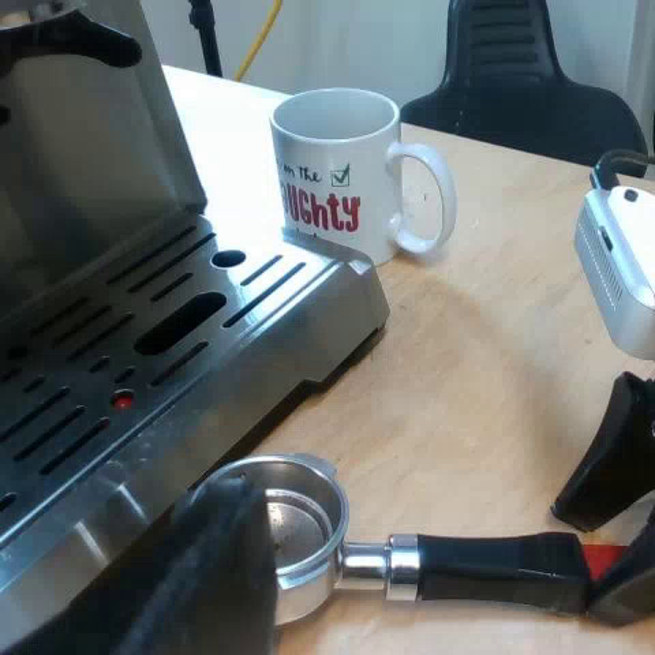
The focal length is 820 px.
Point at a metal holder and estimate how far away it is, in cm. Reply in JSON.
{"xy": [294, 524], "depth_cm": 33.1}
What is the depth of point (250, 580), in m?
0.106
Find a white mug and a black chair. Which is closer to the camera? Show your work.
White mug: at (348, 169), depth ≈ 50.2 cm
Black chair: at (512, 68), depth ≈ 119.3 cm
Depths: 50.2 < 119.3
Closer: white mug
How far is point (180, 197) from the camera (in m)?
0.497
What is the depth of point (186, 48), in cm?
161.9
